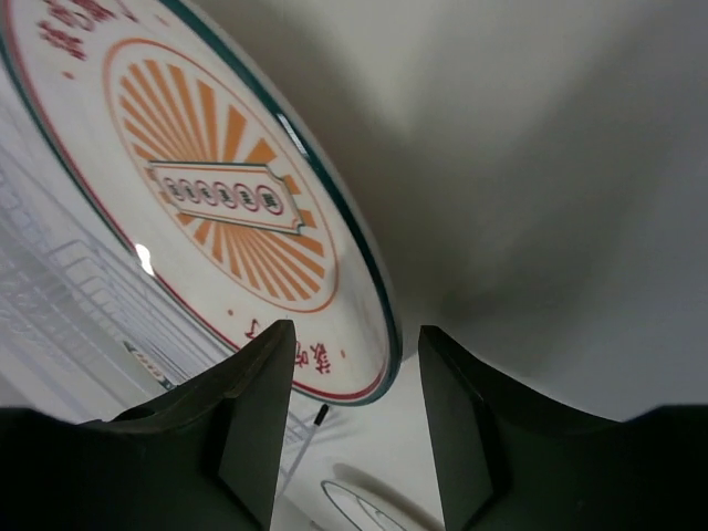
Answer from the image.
If you measured from the camera, would the spot at pixel (191,291) or the orange sunburst plate @ (210,189) be closer?
the orange sunburst plate @ (210,189)
If you measured from the camera, would the spot at pixel (613,133) or the spot at pixel (335,446) be closer?
the spot at pixel (613,133)
If you measured from the camera, would the spot at pixel (99,80) or the spot at pixel (201,237) be closer?
the spot at pixel (99,80)
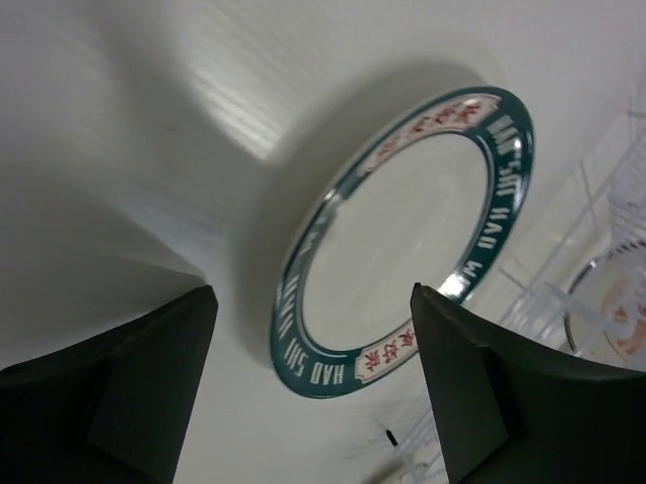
If you measured from the camera, would the spot at pixel (387,121) or the spot at pixel (126,277) be closer?
the spot at pixel (126,277)
If you measured from the camera, would the spot at pixel (220,121) or the spot at pixel (77,124) be closer?
the spot at pixel (77,124)
If you measured from the camera, would the plate @ (404,232) or the spot at pixel (50,42) be closer?
the spot at pixel (50,42)
